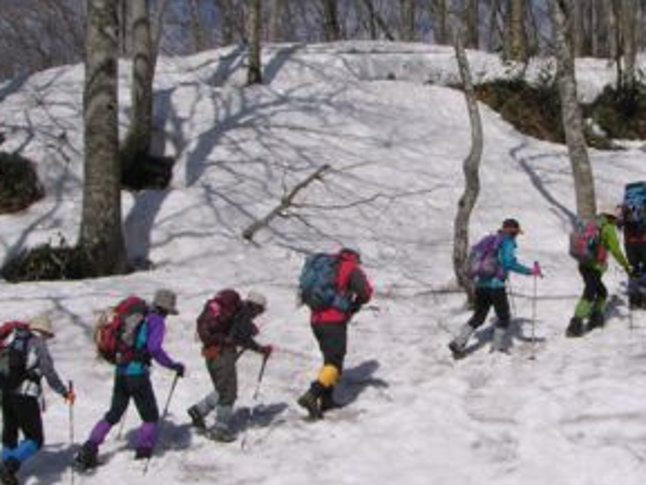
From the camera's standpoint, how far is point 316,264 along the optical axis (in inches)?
345

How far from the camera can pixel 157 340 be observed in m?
7.88

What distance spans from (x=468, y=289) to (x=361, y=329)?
1.54m

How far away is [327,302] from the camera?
8635 mm

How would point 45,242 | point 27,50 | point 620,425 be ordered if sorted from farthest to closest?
1. point 27,50
2. point 45,242
3. point 620,425

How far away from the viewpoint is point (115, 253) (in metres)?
11.9

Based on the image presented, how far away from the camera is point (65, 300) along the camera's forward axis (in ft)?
35.3

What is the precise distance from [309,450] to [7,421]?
250 cm

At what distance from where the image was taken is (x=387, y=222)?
1401 centimetres

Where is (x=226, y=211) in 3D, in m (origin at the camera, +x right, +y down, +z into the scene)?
(-1.44, -0.49, 13.56)

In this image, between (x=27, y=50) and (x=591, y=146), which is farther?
(x=27, y=50)

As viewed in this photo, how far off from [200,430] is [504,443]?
9.44 feet

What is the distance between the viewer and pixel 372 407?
28.7 ft

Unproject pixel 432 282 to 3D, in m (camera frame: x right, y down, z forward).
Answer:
(1.56, 0.57, 12.09)

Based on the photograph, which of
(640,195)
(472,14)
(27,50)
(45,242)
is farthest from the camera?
(27,50)

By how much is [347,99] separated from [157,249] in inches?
255

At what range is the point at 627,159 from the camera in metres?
16.5

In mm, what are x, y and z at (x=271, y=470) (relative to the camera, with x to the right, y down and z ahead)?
(-420, 1971, 7664)

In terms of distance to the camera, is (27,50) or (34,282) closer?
(34,282)

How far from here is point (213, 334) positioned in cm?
823

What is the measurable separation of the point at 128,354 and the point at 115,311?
1.34ft

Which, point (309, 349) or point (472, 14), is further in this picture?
point (472, 14)

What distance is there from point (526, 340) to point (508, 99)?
31.1 ft
